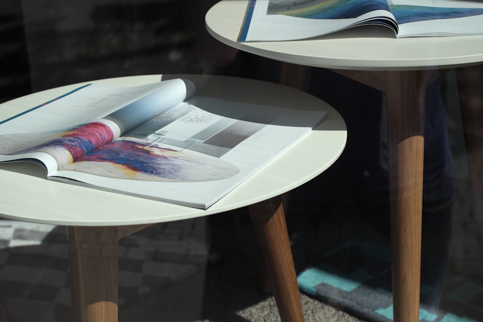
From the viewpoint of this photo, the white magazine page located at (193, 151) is 34.1 inches away.
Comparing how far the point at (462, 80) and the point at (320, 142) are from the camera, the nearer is the point at (320, 142).
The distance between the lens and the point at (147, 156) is 33.4 inches.
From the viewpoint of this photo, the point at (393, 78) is 38.7 inches away.
